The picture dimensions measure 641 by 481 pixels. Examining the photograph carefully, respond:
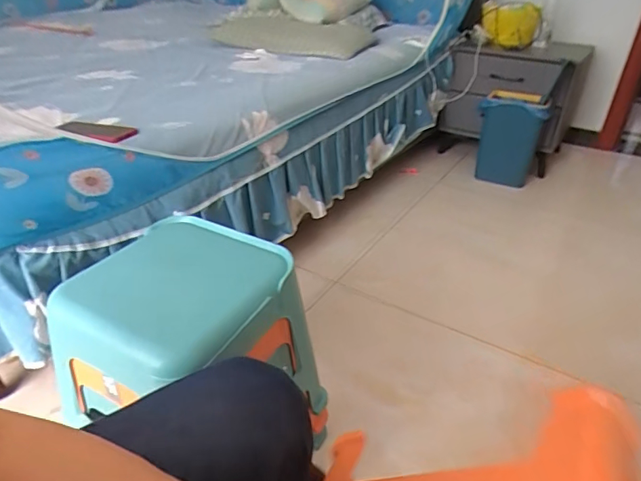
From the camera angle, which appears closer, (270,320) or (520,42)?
(270,320)

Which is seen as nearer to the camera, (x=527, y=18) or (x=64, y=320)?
(x=64, y=320)

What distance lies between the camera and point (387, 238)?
4.621ft

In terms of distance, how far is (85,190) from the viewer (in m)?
0.761

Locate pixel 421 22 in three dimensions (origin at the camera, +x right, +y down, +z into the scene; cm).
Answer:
(40.1, -86.2, 181.5)

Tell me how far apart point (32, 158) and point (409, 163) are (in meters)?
1.328

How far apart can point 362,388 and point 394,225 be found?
2.014 feet

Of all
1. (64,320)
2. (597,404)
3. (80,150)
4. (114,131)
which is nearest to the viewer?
(597,404)

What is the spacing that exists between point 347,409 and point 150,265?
52.0 centimetres

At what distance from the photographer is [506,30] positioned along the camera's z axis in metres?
1.726

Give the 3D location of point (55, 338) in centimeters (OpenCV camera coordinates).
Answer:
(-34.2, 12.6, 59.2)

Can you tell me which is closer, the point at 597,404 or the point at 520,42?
the point at 597,404

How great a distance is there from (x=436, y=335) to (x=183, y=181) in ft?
2.179

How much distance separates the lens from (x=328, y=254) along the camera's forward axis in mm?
1319

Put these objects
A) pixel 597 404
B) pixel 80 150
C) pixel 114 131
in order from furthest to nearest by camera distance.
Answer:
pixel 114 131 → pixel 80 150 → pixel 597 404

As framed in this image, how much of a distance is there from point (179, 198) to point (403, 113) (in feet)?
2.800

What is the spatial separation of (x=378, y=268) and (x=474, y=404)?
472 mm

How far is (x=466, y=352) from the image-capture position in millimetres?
1011

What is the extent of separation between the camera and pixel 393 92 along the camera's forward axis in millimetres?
1473

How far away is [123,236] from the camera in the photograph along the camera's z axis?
82.7cm

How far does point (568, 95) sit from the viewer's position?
5.163ft

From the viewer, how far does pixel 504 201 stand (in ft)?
5.291

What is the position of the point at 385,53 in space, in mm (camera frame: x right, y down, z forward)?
(213, -617, 1511)
